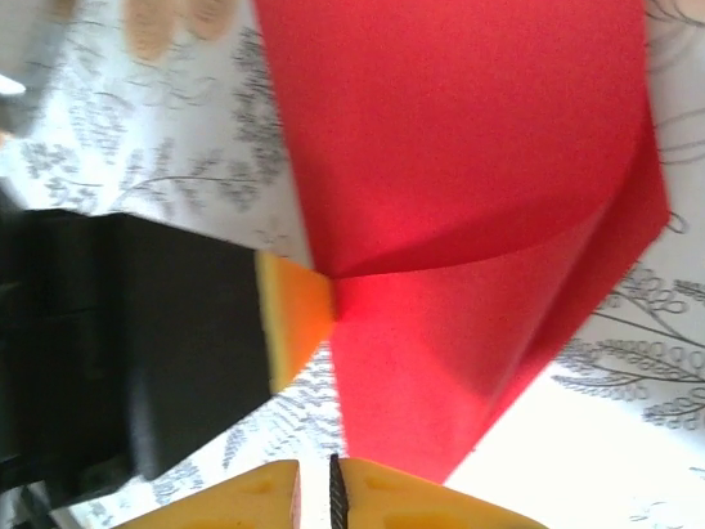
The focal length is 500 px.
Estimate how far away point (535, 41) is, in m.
0.10
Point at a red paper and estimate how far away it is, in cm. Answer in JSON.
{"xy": [470, 138], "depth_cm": 11.6}
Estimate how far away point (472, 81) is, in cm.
11.4
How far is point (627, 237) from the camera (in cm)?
9.8
